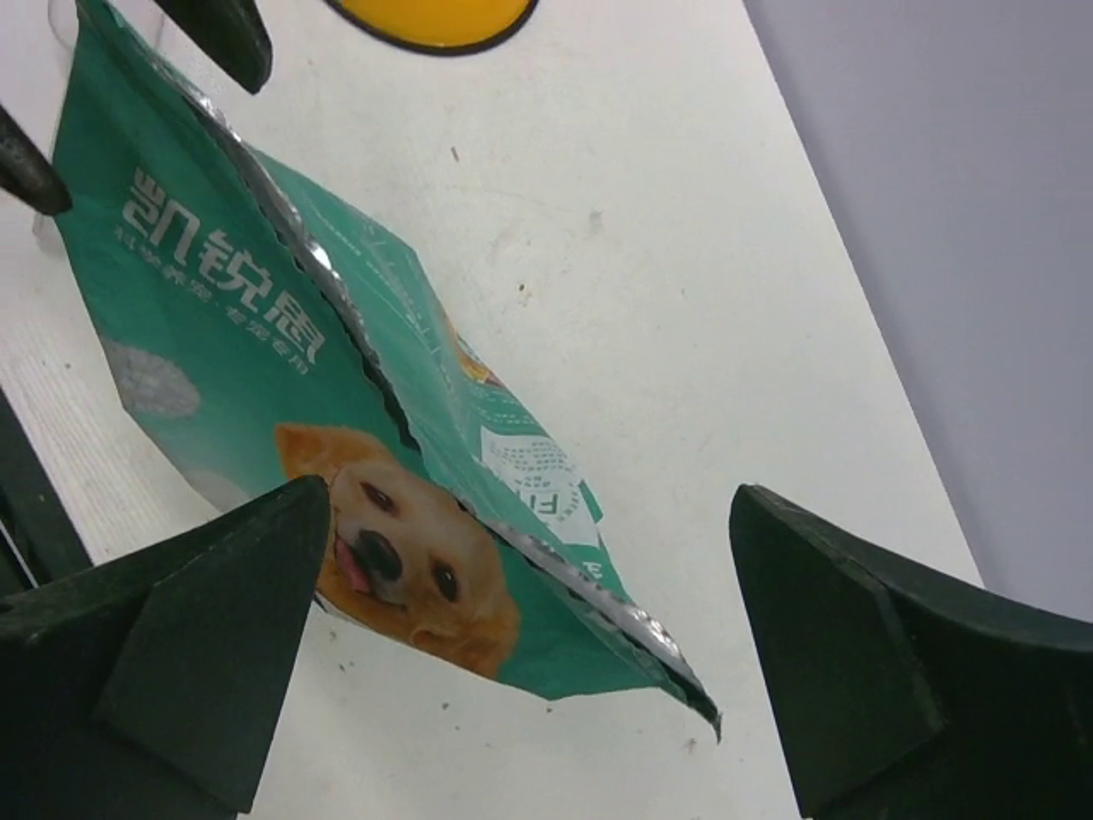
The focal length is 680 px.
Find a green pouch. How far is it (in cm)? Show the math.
Pixel: (282, 345)
Opposite edges: (56, 141), (648, 686)
Span in the image = √((648 − 56)² + (686 − 141)²) = 805 px
Physical span ≈ 21.3 cm
Depth = focal length × physical span ÷ span in the image = 680 × 21.3 ÷ 805 = 18.0 cm
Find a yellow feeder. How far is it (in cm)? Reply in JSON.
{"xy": [434, 26], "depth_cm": 52.4}
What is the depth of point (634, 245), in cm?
58.9
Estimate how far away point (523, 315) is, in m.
0.545
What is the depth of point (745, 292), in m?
0.628
